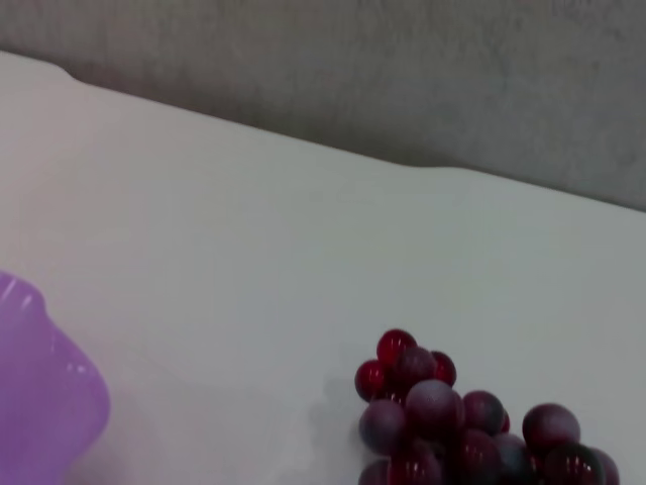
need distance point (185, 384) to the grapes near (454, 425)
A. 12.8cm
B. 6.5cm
A

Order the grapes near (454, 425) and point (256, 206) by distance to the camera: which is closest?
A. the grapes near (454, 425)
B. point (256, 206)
A

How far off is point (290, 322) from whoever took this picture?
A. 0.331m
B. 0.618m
A

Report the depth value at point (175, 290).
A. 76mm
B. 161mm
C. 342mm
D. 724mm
C

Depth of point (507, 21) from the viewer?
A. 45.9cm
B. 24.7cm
A

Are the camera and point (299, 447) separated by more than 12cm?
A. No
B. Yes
B

